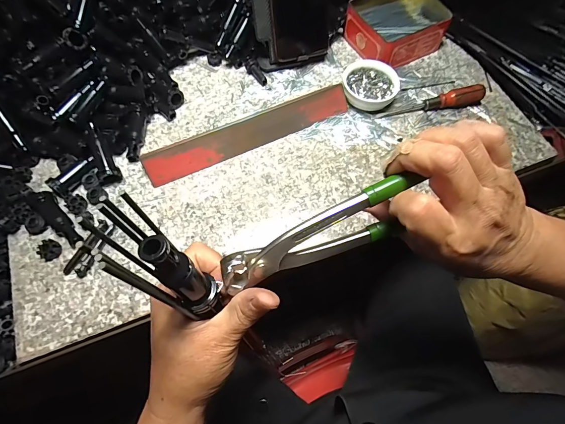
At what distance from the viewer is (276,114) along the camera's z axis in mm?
401

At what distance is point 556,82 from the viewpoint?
43.3 cm

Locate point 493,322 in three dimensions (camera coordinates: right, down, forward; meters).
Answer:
(0.497, 0.260, 0.712)

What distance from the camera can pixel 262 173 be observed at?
0.382 metres

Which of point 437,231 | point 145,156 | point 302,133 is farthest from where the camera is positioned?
point 302,133

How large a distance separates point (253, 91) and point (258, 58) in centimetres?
4.8

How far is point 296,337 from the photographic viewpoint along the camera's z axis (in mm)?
977

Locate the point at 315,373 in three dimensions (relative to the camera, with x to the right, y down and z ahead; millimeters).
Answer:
(59, 287, 548)

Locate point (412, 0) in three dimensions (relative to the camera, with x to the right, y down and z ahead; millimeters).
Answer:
(202, -325, 495)

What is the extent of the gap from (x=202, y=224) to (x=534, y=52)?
53.2 cm

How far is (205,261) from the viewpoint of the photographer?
0.212 metres

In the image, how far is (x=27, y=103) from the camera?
380 mm

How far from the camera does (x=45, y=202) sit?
346mm

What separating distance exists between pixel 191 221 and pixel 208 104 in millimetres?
171

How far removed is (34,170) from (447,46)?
1.933 feet

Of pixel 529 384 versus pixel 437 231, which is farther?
pixel 529 384

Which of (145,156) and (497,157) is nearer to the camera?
(497,157)

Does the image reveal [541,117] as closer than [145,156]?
No

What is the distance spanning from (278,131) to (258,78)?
9.4 centimetres

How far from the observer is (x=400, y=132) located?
41.3cm

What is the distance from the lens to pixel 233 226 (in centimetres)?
35.1

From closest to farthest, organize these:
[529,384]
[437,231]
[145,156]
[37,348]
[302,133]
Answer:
[437,231] < [37,348] < [145,156] < [302,133] < [529,384]

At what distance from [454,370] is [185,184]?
416 mm
